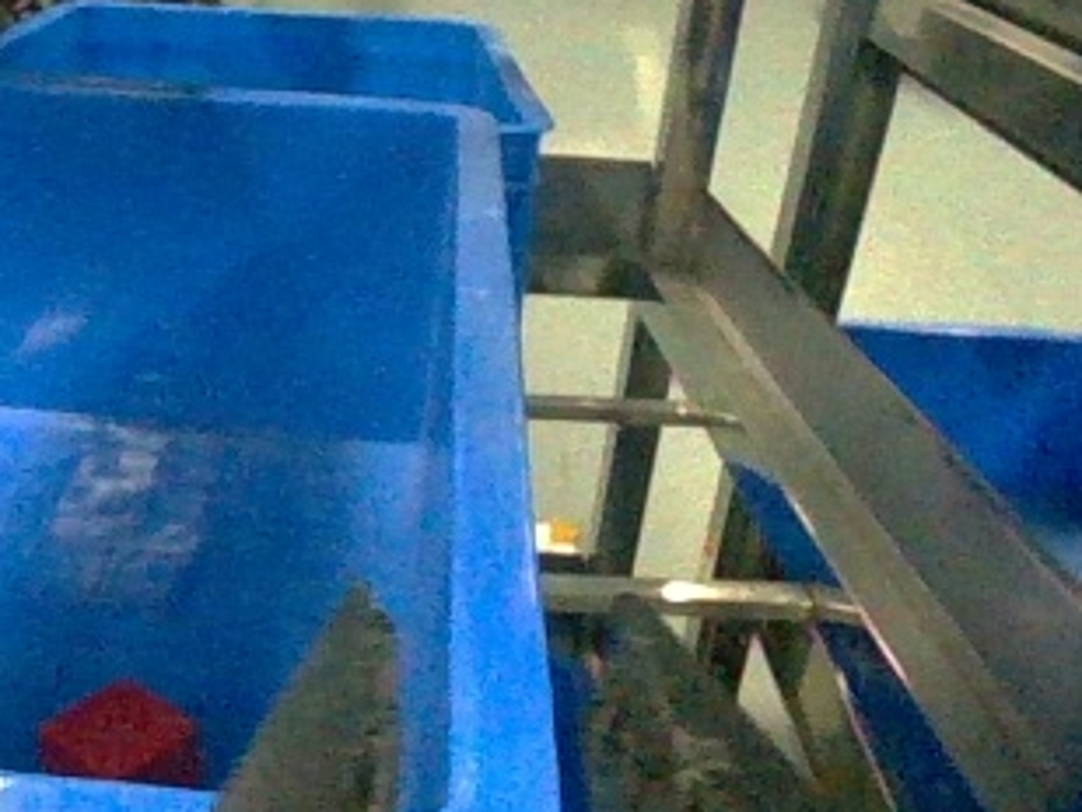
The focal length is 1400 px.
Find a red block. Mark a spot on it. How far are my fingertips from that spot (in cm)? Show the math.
Where the fingertips would meet: pixel (485, 632), depth ≈ 10.1 cm
Red block: pixel (120, 733), depth ≈ 42.2 cm
Ahead = object depth - fingertip depth = 42.2 - 10.1 = 32.1 cm
Right of the fingertips ≈ -8.1 cm
Down from the fingertips ≈ 10.3 cm
Distance = √(ahead² + right² + down²) = √(32.1² + (-8.1)² + 10.3²) = 34.7 cm
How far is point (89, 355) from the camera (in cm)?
68.8
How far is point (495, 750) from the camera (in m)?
0.22
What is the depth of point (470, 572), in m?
0.27
